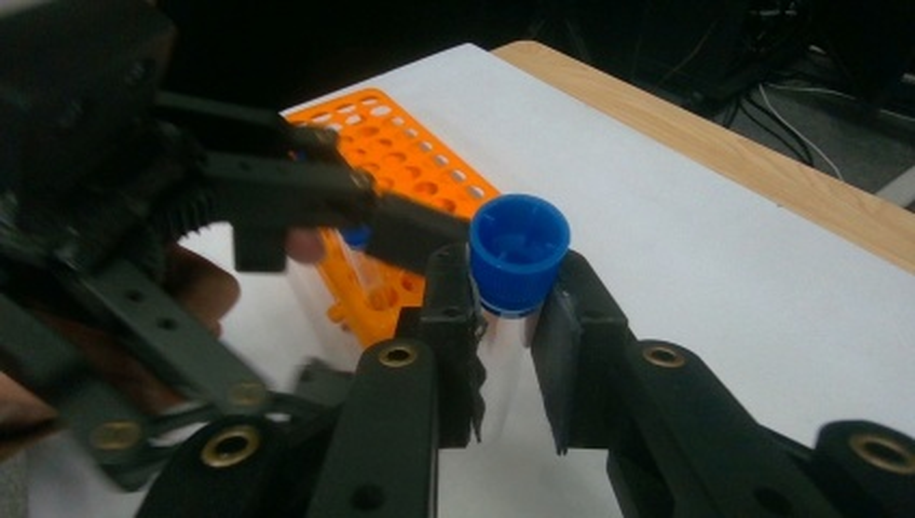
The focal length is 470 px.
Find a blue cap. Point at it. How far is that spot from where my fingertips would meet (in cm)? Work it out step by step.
Where the fingertips would meet: pixel (493, 286), depth ≈ 11.2 cm
Blue cap: pixel (519, 227), depth ≈ 8.2 cm
Ahead = object depth - fingertip depth = 8.2 - 11.2 = -3.0 cm
Right of the fingertips ≈ 0.2 cm
Down from the fingertips ≈ -1.2 cm
Total distance = sqrt(ahead^2 + right^2 + down^2) = sqrt((-3.0)^2 + 0.2^2 + (-1.2)^2) = 3.2 cm
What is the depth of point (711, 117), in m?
1.548
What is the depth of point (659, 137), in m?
0.461
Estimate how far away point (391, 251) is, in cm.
15.6
